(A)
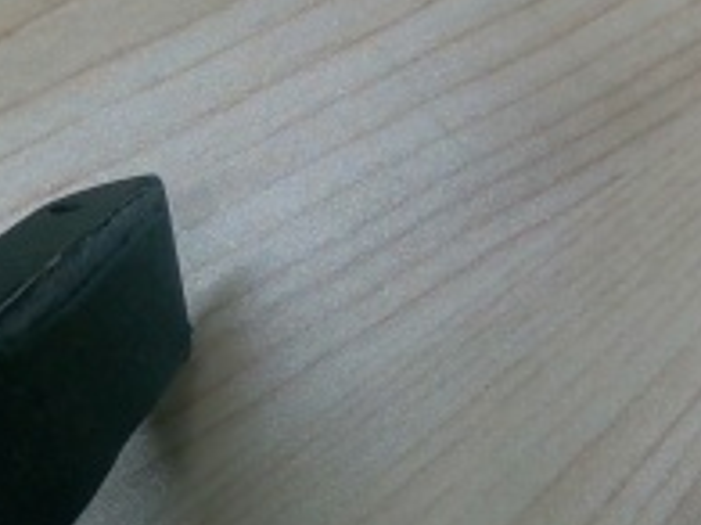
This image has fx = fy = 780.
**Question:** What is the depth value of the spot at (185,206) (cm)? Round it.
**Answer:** The picture puts the spot at (185,206) at a depth of 11cm.

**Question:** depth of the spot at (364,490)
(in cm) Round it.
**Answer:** The range from the camera to the spot at (364,490) is 9cm.

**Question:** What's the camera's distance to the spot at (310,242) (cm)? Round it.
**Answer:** From the look of it, the spot at (310,242) is 10cm from the camera.

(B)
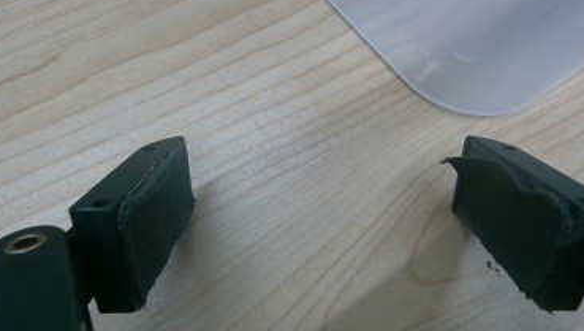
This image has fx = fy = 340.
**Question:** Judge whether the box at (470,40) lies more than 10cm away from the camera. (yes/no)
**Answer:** Yes.

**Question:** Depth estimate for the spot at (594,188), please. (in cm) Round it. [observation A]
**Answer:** The distance from the camera to the spot at (594,188) is 10cm.

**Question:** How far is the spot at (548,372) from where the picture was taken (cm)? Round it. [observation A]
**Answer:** The picture puts the spot at (548,372) at a depth of 9cm.

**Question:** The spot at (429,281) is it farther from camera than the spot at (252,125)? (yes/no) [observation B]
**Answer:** No.

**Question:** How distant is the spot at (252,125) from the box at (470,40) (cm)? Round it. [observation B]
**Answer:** A straight line from the box at (470,40) to the spot at (252,125) would be 9cm long.

